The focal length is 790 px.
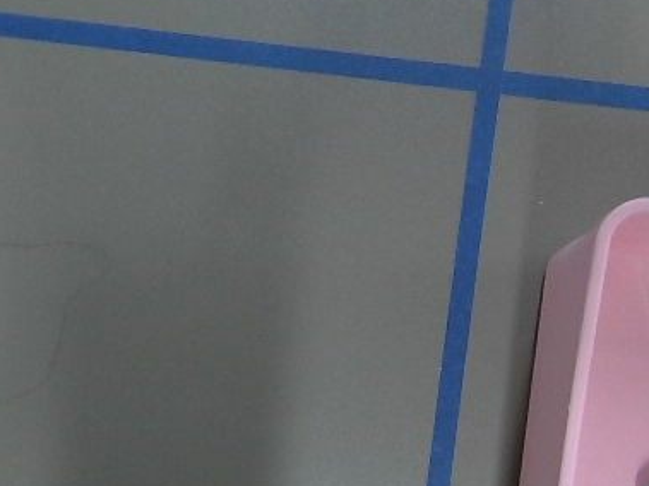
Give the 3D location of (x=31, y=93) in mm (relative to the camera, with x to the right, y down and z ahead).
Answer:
(-124, -63, 345)

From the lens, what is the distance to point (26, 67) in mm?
346

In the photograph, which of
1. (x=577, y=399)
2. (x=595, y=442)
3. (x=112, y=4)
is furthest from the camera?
(x=112, y=4)

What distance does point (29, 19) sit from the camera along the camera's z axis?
34.7 centimetres

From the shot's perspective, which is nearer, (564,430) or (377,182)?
(564,430)

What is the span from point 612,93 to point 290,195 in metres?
0.142

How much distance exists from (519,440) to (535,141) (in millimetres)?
127

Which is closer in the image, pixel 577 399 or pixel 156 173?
pixel 577 399

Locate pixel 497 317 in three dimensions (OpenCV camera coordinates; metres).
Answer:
(0.073, 0.031, 0.331)

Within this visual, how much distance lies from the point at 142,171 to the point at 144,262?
38 mm

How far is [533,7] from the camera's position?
336mm

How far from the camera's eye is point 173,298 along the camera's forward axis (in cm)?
33.8

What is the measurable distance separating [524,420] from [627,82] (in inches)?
5.83

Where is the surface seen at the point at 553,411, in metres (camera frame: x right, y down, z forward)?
(0.078, 0.057, 0.262)

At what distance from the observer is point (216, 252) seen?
1.110ft

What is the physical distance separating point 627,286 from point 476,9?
0.132 meters

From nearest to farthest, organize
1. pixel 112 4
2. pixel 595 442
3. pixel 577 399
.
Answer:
pixel 577 399
pixel 595 442
pixel 112 4

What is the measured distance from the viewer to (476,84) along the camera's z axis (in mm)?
336

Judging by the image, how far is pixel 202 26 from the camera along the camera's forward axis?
0.343m

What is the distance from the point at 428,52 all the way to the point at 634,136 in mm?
93

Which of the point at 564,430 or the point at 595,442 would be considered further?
the point at 595,442

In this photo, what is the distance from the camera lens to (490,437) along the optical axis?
1.079ft

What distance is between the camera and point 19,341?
341 mm
